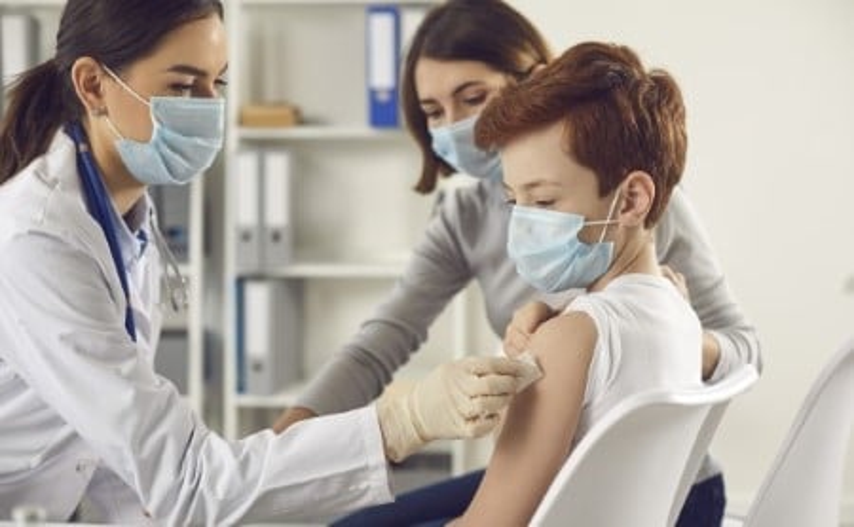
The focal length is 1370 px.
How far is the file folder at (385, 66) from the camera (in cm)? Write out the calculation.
Endpoints: (382, 5), (383, 128)
Actual span ~ 33.3 cm
Span in pixels = sqrt((383 - 382)**2 + (128 - 5)**2) = 123 px
Depth = focal length * actual span / span in pixels = 1370 * 33.3 / 123 = 370.9 cm
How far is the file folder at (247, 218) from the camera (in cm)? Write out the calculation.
Endpoints: (247, 150), (248, 272)
Actual span ~ 33.5 cm
Span in pixels = sqrt((248 - 247)**2 + (272 - 150)**2) = 122 px
Depth = focal length * actual span / span in pixels = 1370 * 33.5 / 122 = 376.2 cm
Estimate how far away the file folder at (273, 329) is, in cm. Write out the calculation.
Endpoints: (269, 279), (269, 395)
Actual span ~ 32.5 cm
Span in pixels = 395 - 279 = 116 px
Depth = focal length * actual span / span in pixels = 1370 * 32.5 / 116 = 383.8 cm
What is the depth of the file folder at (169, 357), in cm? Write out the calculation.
Endpoints: (180, 329), (180, 393)
Actual span ~ 18.2 cm
Span in pixels = 393 - 329 = 64 px
Depth = focal length * actual span / span in pixels = 1370 * 18.2 / 64 = 389.6 cm
